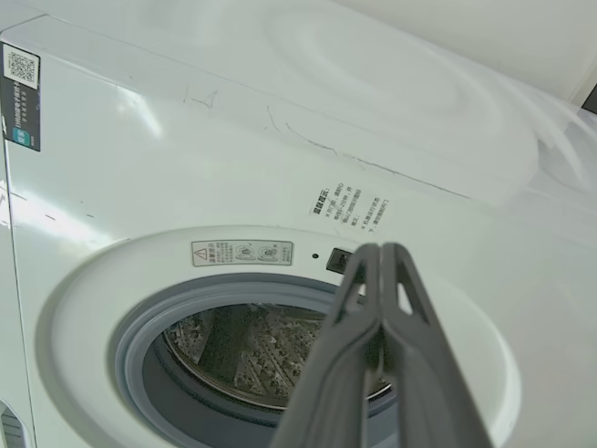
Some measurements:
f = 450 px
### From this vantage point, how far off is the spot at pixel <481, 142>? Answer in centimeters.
40.5 centimetres.

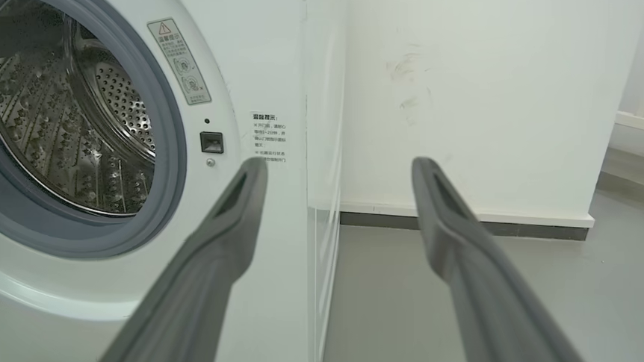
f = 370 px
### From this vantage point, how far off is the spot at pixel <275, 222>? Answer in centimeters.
38.5 centimetres.

